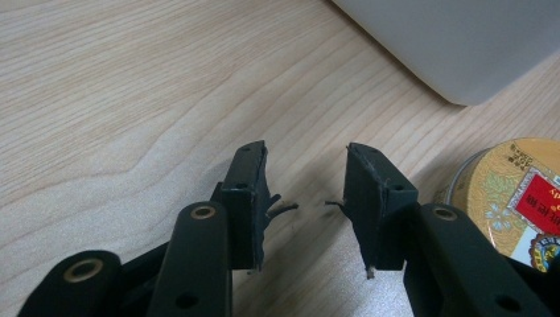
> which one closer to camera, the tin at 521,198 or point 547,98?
The tin at 521,198.
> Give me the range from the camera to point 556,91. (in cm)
14.7 cm.
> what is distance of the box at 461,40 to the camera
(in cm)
10.9 cm.
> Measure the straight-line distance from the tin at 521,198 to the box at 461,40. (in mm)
61 mm.
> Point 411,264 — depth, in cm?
6.9 cm.
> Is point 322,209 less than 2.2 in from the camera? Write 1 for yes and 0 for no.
0
